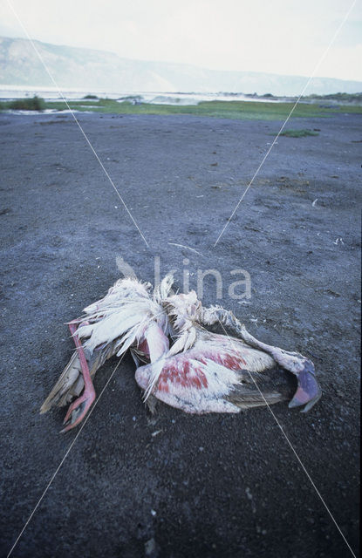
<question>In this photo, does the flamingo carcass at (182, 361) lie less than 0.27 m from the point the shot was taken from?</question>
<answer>no</answer>
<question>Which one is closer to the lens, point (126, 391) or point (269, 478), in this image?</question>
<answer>Point (269, 478) is closer.</answer>
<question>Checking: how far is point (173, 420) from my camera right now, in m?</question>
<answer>Around 0.603 m.</answer>
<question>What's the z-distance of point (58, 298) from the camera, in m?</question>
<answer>Maybe 0.936 m.</answer>
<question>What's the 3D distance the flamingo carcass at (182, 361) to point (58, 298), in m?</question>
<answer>The distance is about 0.471 m.</answer>
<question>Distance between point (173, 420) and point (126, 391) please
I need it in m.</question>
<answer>Somewhere around 0.111 m.</answer>
